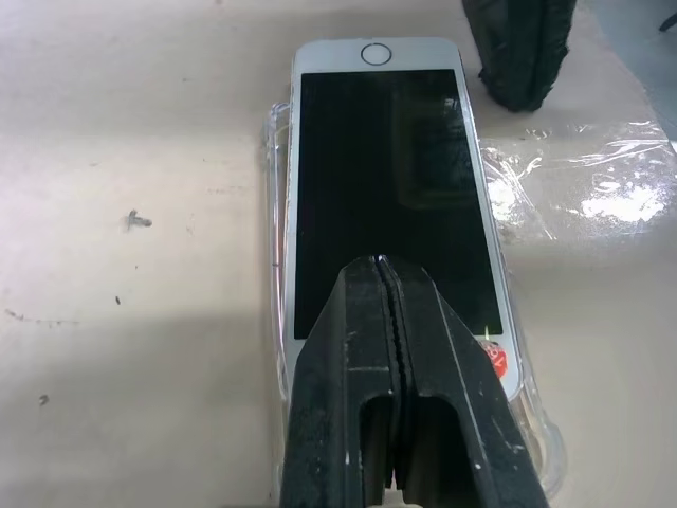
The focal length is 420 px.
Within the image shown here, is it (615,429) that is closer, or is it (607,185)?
(615,429)

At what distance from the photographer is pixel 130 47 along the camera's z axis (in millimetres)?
152

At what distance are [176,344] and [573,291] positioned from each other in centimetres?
10.3

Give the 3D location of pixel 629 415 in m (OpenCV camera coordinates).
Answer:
(0.066, 0.037, 0.093)

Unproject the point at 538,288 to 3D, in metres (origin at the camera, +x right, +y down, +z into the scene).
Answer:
(0.053, 0.009, 0.110)

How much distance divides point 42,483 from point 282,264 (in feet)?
0.23

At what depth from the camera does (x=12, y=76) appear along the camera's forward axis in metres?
0.14

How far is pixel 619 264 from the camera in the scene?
11.4 cm

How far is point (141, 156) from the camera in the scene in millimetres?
127

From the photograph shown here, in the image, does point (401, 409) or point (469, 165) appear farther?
point (469, 165)

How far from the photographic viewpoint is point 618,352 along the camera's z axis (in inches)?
3.98

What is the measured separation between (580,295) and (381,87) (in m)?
0.09

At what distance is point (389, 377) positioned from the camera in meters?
0.06

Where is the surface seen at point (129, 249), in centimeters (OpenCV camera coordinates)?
(-5.7, -0.2, 11.2)

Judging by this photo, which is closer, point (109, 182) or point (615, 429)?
point (615, 429)

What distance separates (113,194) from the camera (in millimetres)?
120

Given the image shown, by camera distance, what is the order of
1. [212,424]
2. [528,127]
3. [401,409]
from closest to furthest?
[401,409] → [212,424] → [528,127]

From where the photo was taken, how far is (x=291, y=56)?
154 mm

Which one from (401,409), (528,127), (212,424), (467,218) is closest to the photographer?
(401,409)

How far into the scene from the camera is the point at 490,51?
13.9 centimetres

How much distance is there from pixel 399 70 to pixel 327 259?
0.232 ft

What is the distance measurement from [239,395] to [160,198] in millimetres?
62
